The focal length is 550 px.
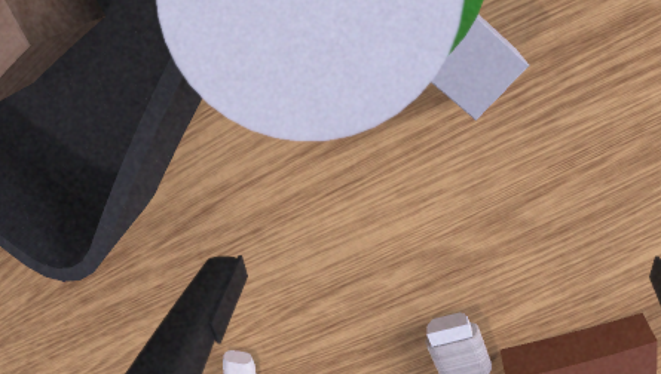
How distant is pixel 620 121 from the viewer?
0.627 feet

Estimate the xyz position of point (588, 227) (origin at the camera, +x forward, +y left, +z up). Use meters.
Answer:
(0.214, -0.110, -0.019)

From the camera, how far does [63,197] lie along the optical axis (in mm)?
233

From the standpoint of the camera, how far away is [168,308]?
0.266 m

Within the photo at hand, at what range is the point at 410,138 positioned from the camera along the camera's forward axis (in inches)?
8.16

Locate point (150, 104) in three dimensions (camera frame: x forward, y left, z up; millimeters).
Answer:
(161, 56, 24)

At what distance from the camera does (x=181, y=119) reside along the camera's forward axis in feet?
0.643

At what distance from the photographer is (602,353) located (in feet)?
0.726

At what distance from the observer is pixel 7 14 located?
0.492 ft

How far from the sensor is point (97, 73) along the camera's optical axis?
0.211 meters

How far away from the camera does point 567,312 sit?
0.236 metres
